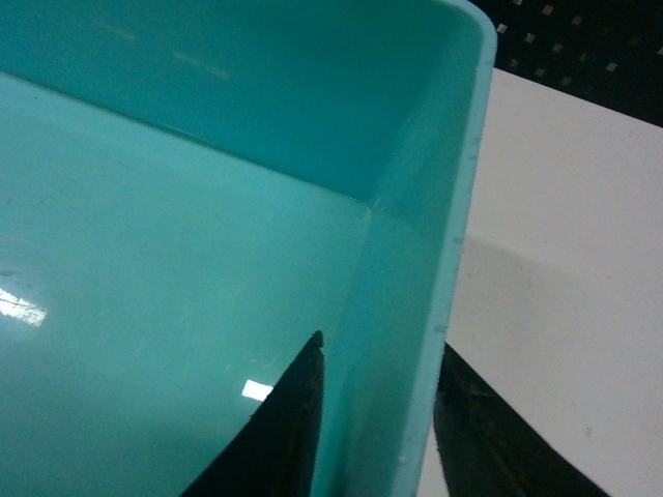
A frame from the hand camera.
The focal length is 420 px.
What's the distance from my viewpoint to pixel (548,391)?
=> 17.2 centimeters
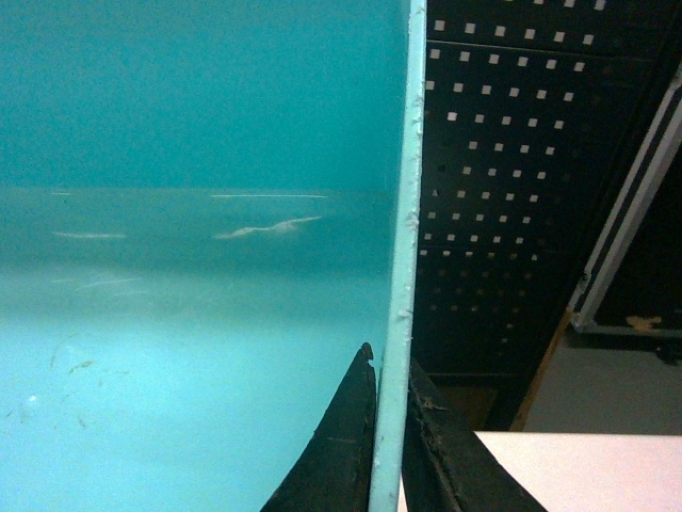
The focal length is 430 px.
What's the distance from my viewpoint to pixel (562,294)?
=> 74.7 centimeters
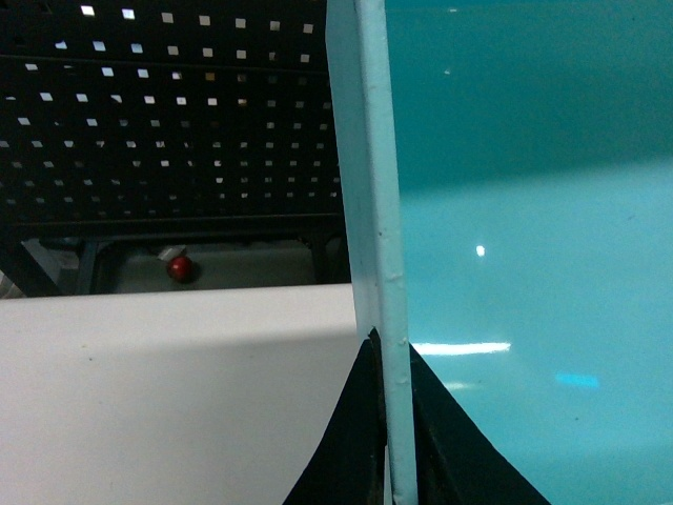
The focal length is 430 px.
What's the distance from my viewpoint to pixel (287,56)?
=> 49.4 centimeters
